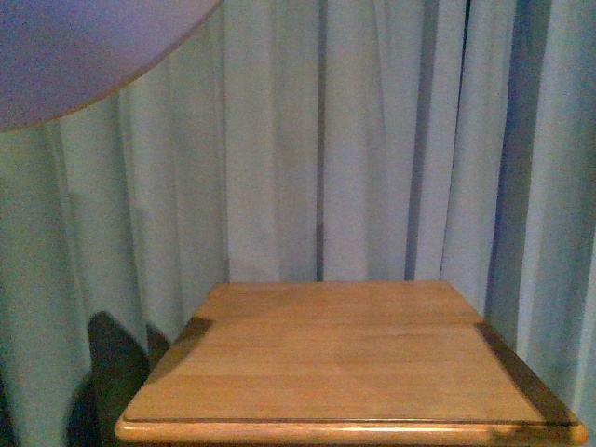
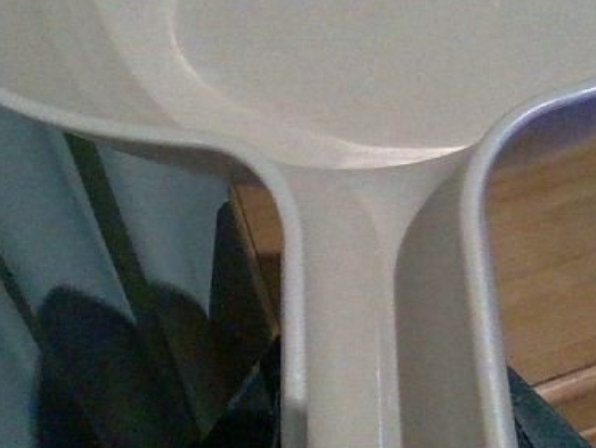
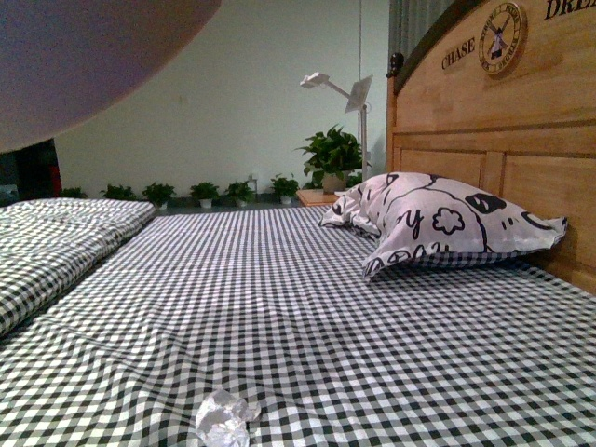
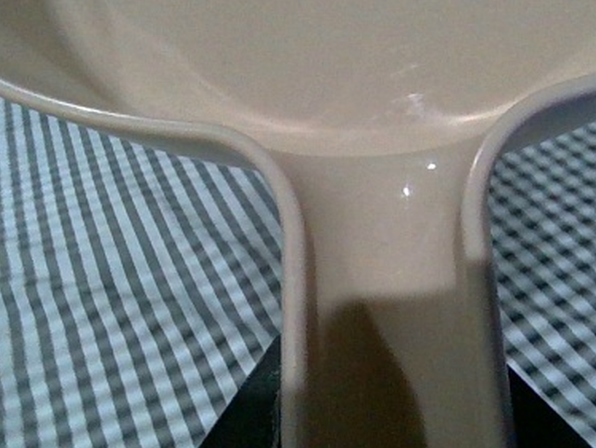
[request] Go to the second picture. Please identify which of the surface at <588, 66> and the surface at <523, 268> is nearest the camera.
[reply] The surface at <588, 66>.
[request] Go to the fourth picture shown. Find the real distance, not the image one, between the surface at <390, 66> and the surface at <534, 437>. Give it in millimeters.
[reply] 106 millimeters.
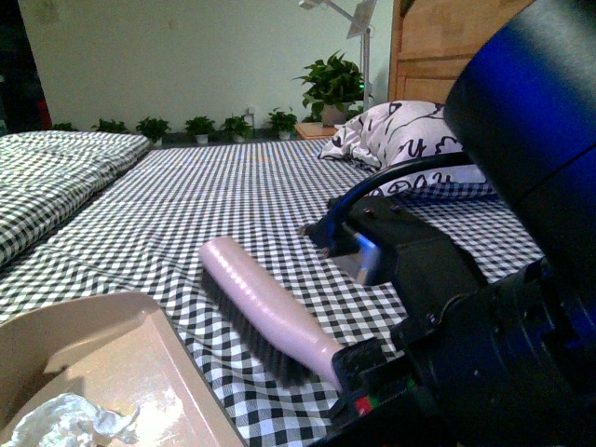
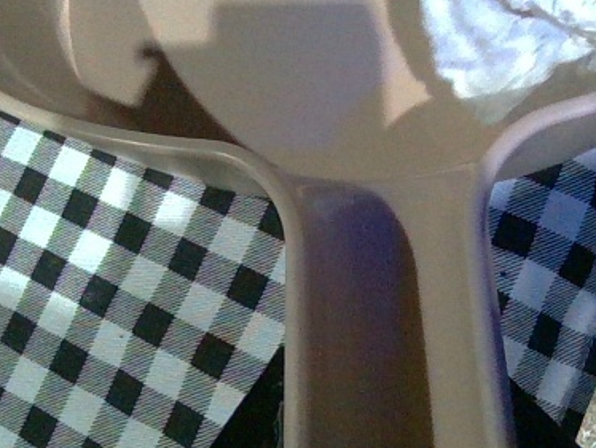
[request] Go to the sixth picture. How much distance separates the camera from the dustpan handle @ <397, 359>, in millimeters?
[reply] 86 millimeters.
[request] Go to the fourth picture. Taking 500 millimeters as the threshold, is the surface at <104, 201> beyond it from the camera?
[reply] Yes.
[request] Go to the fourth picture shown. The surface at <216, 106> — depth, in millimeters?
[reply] 169 millimeters.
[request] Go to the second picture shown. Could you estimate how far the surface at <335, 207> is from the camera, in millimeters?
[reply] 98 millimeters.
